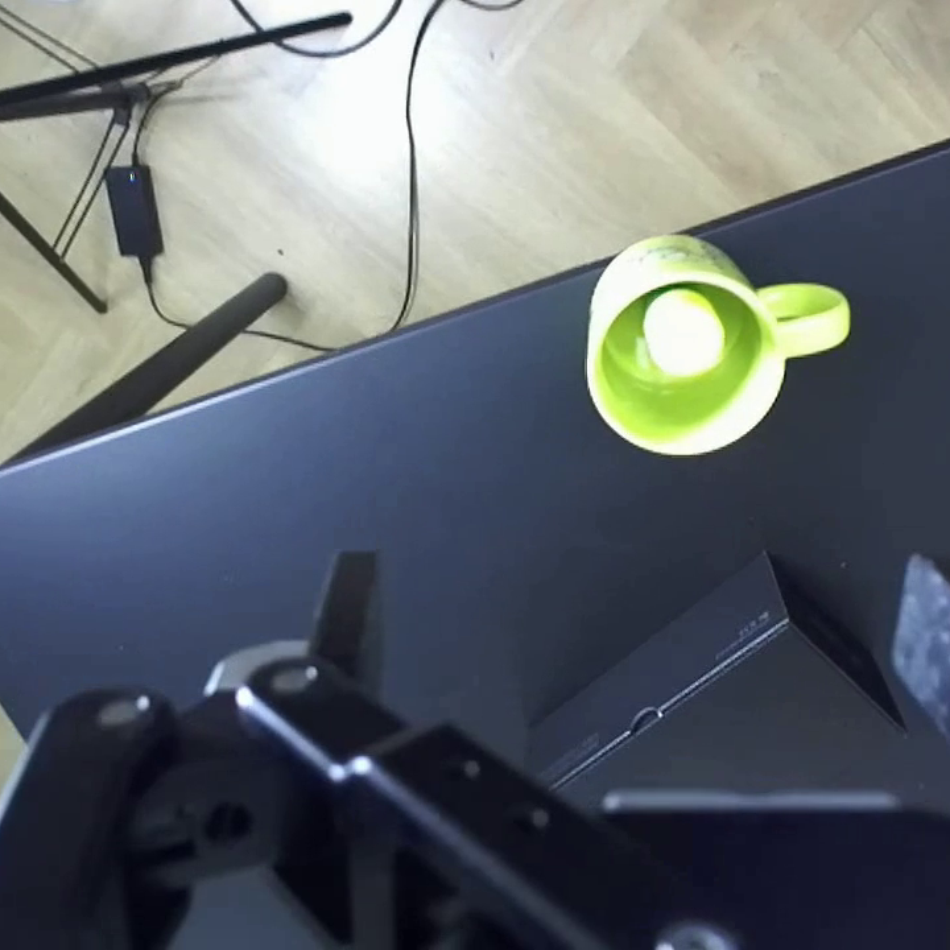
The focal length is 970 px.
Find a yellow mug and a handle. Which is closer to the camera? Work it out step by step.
Yellow mug: at (698, 338), depth ≈ 40.0 cm
Handle: at (809, 305), depth ≈ 47.8 cm
Compare the depths: 40.0 < 47.8
Answer: yellow mug
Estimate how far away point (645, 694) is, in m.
0.56
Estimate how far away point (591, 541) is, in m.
0.59
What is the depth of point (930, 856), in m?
0.09
